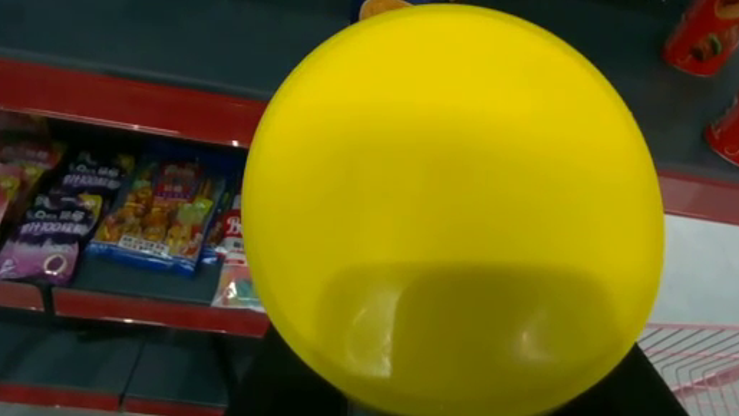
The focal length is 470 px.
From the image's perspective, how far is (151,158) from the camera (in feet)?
2.659

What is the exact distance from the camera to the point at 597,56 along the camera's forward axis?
50.5cm

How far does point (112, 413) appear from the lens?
1.029m

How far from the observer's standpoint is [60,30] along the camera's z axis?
15.76 inches

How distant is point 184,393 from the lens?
3.338 ft

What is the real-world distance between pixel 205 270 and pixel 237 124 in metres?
0.409

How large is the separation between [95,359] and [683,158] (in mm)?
1149

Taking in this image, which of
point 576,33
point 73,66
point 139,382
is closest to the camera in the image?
point 73,66

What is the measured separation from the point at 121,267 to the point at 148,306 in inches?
2.92

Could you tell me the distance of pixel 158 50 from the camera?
40.2cm

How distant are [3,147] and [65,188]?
0.140m

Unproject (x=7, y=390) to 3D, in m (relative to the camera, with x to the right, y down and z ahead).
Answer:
(-0.763, 0.388, 1.016)

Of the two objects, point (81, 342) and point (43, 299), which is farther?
point (81, 342)

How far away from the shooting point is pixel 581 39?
20.50 inches

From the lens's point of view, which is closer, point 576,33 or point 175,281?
point 576,33

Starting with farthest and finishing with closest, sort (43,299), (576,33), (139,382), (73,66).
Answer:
1. (139,382)
2. (43,299)
3. (576,33)
4. (73,66)

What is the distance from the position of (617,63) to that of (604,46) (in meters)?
0.031

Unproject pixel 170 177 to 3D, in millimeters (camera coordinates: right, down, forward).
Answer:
(-327, -50, 790)

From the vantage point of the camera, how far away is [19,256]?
705mm

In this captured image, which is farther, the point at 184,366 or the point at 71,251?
the point at 184,366

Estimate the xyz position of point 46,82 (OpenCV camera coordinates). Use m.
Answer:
(-0.247, -0.096, 0.374)

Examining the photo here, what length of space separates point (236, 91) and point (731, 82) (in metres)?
0.529

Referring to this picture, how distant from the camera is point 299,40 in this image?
0.438 m
